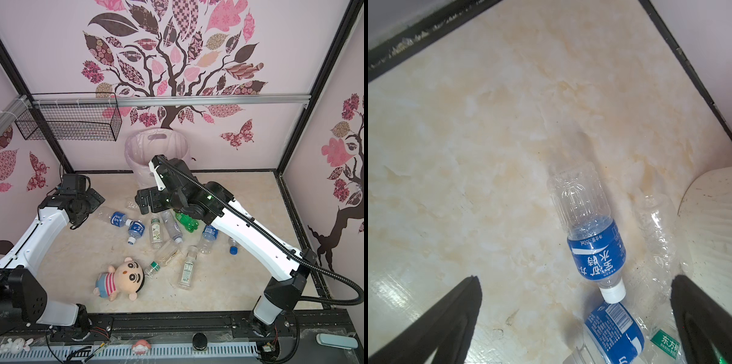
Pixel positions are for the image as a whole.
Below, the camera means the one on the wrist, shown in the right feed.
Input: I'd like the distance from the camera to the blue-label bottle @ column 589, row 232.
Output: 22.7 cm
Input: Determine whether the gripper is lined up with the blue-label bottle @ column 589, row 232 to a tolerance of 3 cm. True or false?
Output: False
